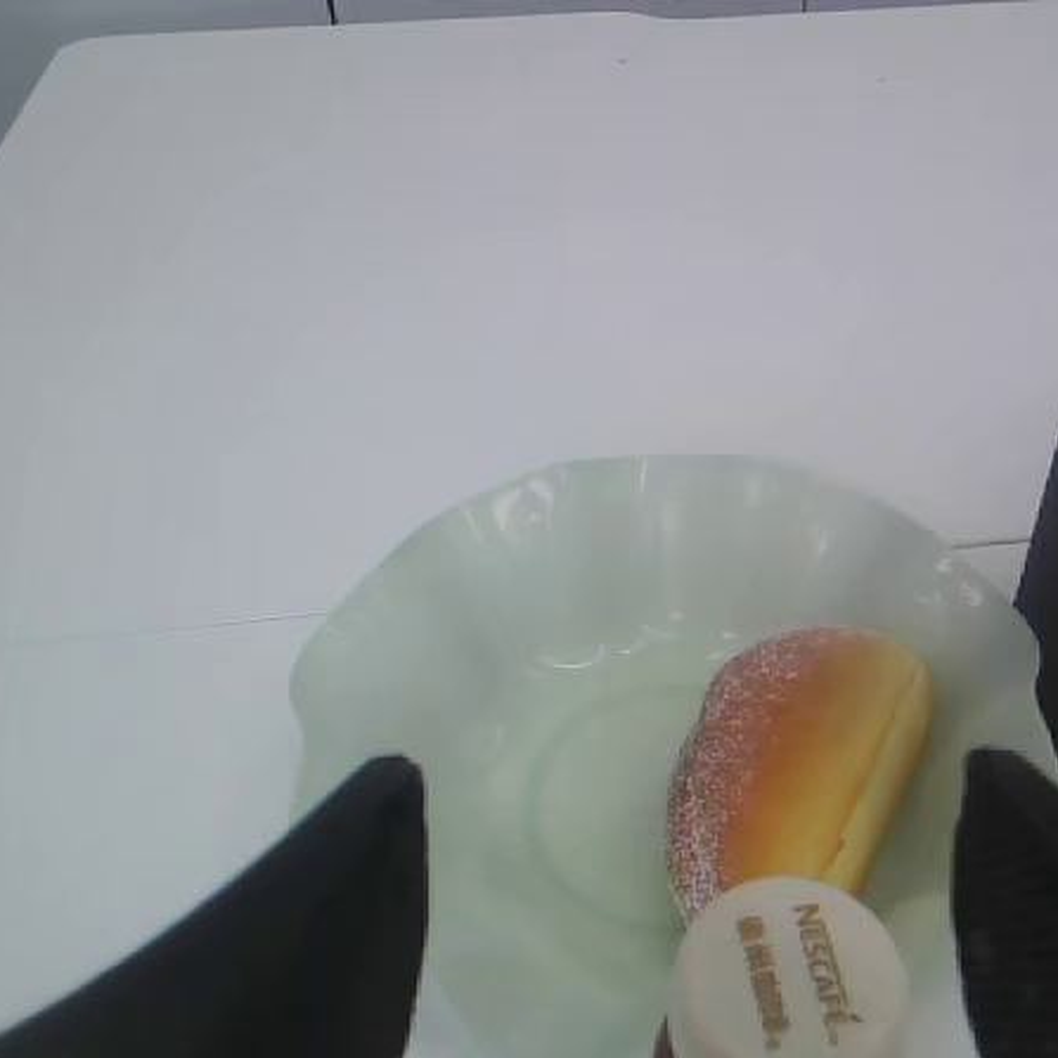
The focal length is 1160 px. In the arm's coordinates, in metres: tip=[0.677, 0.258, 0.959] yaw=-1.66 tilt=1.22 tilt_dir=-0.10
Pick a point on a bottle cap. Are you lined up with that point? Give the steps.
Bottle cap: at (794, 981)
Where the gripper would land, going straight down: (676, 1043)
Gap right in the picture ≈ 0.015 m
Gap up in the picture ≈ 0.006 m
Picture right, in the arm's axes = (cos(yaw), sin(yaw)) = (cos(-1.66), sin(-1.66)) = (-0.089, -0.996)
Picture up, in the arm's axes = (-sin(yaw), cos(yaw)) = (0.996, -0.089)
Move = gap right × picture right + gap up × picture up = 0.015 × (-0.089, -0.996) + 0.006 × (0.996, -0.089) = (0.005, -0.015) m
Goal = tip + move = (0.677, 0.258) + (0.005, -0.015) = (0.682, 0.243) m
Distance to move = √(0.005² + (-0.015)²) = 0.016 m
Lined up (within 0.02 m)? 0.016 < 0.02, so yes
